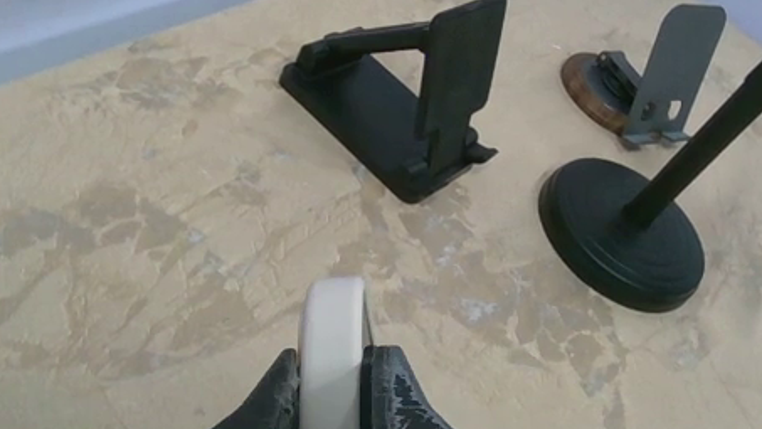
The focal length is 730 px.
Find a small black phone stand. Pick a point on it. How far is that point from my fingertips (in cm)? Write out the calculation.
Where the fingertips would meet: at (347, 365), depth: about 14.8 cm
Small black phone stand: at (372, 121), depth: about 42.0 cm
Ahead = object depth - fingertip depth = 42.0 - 14.8 = 27.2 cm
Right of the fingertips: about 0.0 cm
Down from the fingertips: about -9.5 cm
Total distance = sqrt(ahead^2 + right^2 + down^2) = sqrt(27.2^2 + 0.0^2 + (-9.5)^2) = 28.8 cm
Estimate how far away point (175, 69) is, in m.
0.402
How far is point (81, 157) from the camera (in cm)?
34.1
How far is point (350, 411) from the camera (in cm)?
12.3
